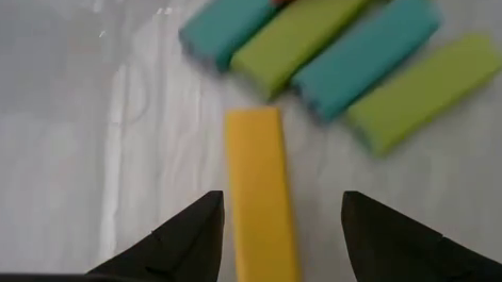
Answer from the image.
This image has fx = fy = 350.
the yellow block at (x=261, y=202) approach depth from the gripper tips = 2.1 centimetres
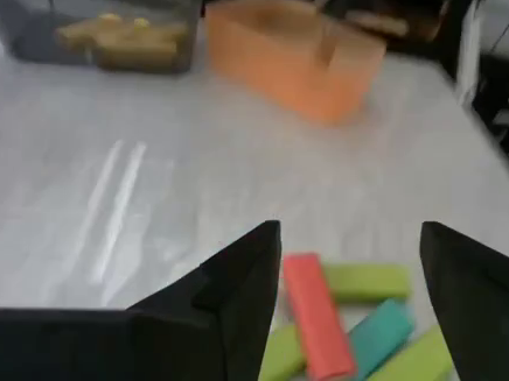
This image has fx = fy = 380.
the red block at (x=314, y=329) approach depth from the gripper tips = 7.4 centimetres
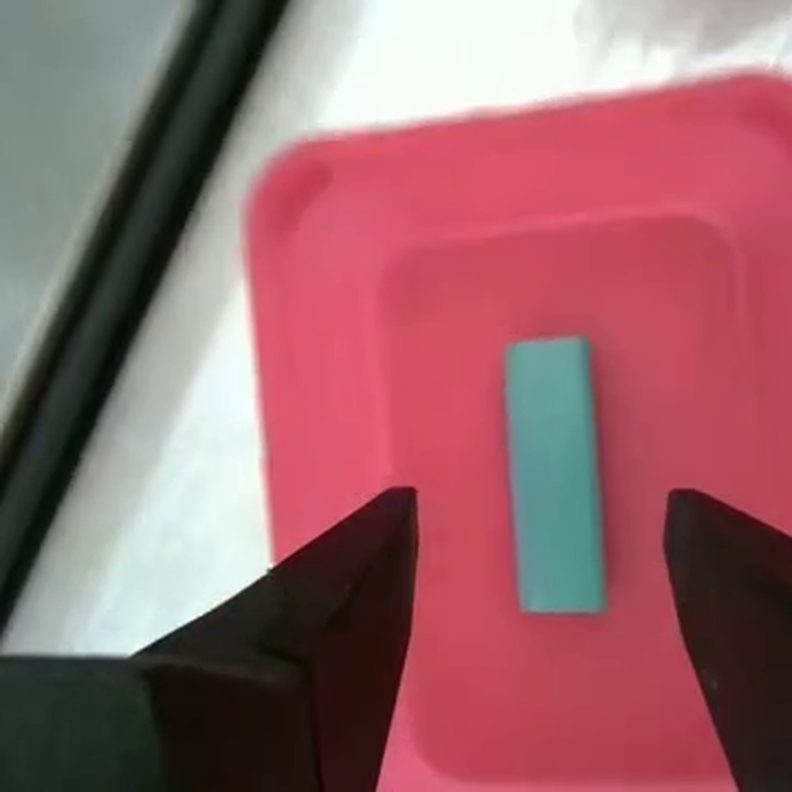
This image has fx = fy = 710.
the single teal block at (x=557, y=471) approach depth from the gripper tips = 8.1 centimetres
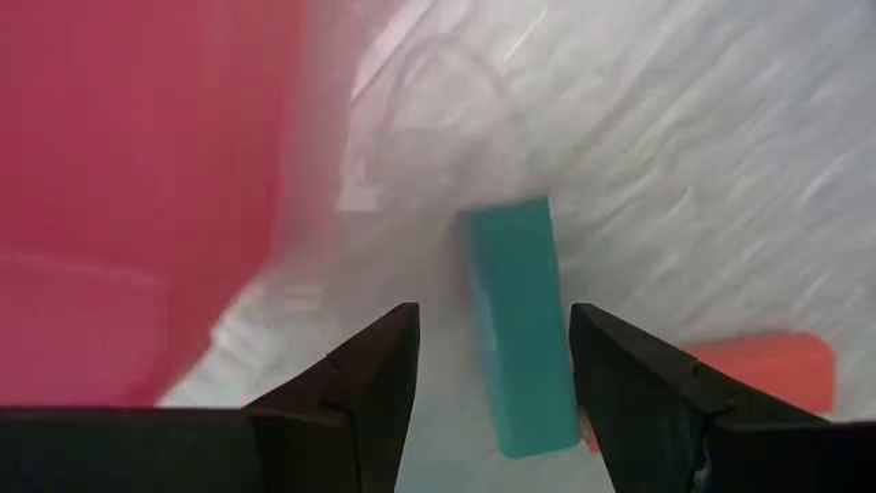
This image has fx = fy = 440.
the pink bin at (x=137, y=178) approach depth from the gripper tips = 2.6 centimetres
